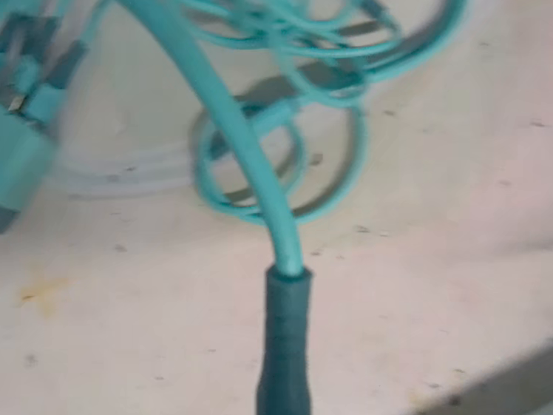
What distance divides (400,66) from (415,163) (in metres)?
0.04

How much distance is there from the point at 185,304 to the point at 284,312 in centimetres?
14.9

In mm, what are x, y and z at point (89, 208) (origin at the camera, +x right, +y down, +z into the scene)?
(-84, 1, 213)

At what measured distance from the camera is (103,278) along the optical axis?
0.691 feet

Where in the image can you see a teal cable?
[200,66]

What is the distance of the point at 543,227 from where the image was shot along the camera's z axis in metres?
0.23

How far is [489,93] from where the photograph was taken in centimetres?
22.9

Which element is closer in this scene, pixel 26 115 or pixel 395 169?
pixel 26 115

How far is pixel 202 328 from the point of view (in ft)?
0.69

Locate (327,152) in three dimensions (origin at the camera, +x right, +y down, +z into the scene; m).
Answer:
(0.021, -0.021, 0.222)

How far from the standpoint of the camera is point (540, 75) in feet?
0.76

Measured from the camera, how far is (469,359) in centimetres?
21.9

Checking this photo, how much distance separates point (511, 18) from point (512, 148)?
0.171 ft

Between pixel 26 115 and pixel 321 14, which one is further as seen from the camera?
pixel 321 14

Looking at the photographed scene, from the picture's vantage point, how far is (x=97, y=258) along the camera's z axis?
0.21 meters

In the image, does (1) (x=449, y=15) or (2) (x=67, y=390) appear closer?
(2) (x=67, y=390)

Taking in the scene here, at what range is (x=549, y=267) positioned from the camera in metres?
0.23

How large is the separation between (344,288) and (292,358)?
149 millimetres
